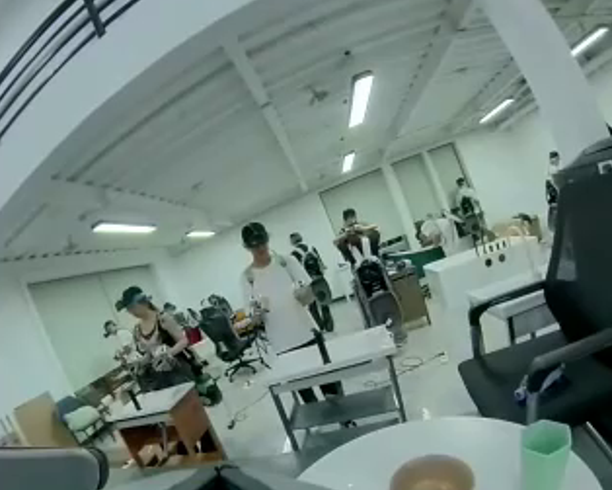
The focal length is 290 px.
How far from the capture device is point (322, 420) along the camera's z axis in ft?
5.068

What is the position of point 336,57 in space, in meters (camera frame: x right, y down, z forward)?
(0.344, -1.740, 2.725)

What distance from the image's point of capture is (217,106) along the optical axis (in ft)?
8.630

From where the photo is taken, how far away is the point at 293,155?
447.4cm

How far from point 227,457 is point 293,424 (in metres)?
0.934

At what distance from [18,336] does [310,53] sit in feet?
14.606

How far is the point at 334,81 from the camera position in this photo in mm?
3146

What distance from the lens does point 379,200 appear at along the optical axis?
19.076 ft

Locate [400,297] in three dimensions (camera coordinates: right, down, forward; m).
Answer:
(1.157, 0.599, 3.605)

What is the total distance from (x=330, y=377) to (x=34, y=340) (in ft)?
12.397

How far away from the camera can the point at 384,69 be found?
3295 millimetres

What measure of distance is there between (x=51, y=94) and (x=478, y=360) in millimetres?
2845

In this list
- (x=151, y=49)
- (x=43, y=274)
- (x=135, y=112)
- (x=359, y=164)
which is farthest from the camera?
(x=359, y=164)

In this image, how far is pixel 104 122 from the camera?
1637 mm

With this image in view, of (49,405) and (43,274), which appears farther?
(43,274)

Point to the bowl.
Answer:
(433, 487)

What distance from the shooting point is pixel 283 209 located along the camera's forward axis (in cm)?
586.4

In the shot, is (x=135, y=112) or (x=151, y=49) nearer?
(x=151, y=49)
